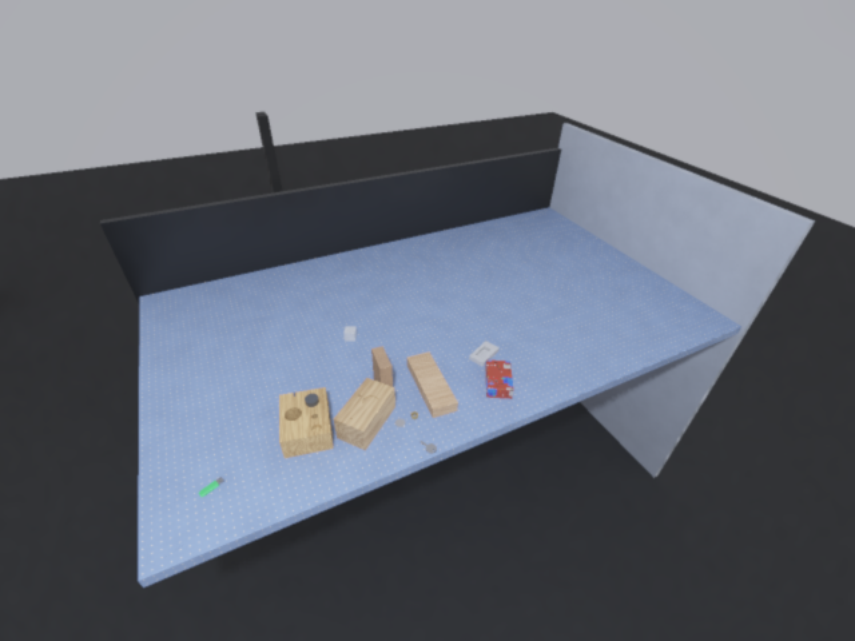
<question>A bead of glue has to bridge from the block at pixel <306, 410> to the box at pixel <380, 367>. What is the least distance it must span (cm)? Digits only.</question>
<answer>12.0</answer>
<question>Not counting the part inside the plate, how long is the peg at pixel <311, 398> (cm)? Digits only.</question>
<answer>1.2</answer>
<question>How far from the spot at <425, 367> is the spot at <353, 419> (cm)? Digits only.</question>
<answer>24.3</answer>
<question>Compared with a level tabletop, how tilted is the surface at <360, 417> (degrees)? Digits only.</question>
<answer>0</answer>
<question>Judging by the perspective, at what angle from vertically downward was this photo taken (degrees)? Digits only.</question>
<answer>51</answer>
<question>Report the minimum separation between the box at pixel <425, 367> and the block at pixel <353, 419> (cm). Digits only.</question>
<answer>6.9</answer>
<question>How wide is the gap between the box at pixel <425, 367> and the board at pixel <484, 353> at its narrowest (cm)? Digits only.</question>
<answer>10.0</answer>
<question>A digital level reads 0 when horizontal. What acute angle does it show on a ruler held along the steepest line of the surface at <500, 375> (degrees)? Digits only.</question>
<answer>0</answer>
